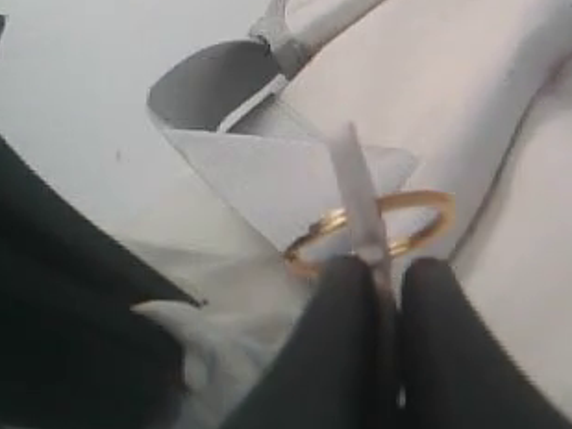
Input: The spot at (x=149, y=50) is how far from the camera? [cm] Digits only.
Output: 40.5
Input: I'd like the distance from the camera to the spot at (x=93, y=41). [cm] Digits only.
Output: 41.4
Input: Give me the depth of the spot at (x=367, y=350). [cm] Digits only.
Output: 9.6
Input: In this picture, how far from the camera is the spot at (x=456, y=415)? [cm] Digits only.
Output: 8.2
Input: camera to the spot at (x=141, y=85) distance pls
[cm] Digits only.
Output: 40.0
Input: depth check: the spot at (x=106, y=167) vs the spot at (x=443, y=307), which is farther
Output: spot at (x=106, y=167)
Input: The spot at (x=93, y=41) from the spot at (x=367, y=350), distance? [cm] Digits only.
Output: 34.5
